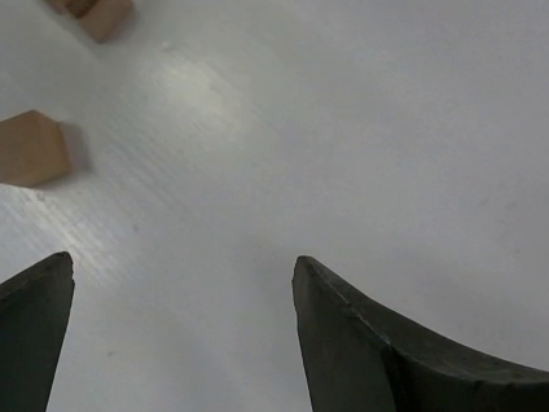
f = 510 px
To move the tan cube at 26,144 off the picture by the shortest route, should it be slid right or left?
=> left
If this photo were printed on thin paper and viewed from the back against a light, which side would the tan cube at 26,144 be on, left or right?
=> right
